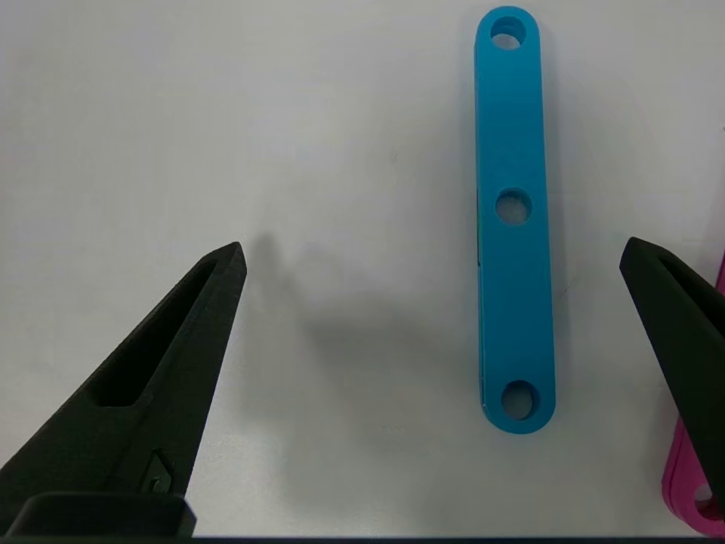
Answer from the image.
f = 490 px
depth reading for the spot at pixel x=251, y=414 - 5.4 inches.
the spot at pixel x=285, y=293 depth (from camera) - 5.5 inches.
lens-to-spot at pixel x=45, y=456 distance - 2.9 inches.
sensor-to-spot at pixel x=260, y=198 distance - 5.7 inches.
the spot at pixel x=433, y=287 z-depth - 5.3 inches.
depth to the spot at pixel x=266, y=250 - 5.6 inches.
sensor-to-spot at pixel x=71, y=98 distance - 6.1 inches.
